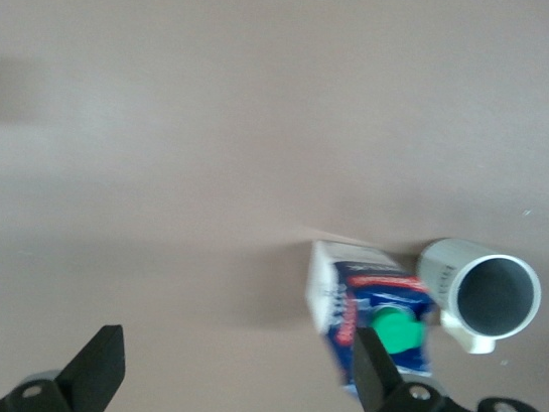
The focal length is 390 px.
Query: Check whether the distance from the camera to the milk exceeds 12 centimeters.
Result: Yes
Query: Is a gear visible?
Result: No
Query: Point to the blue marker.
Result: I can't answer that: there isn't a blue marker in the photo.
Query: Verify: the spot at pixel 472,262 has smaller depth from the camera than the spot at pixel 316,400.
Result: Yes
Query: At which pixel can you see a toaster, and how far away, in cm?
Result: I can't spot any toaster.
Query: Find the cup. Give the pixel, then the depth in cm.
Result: 487,290, 43 centimeters
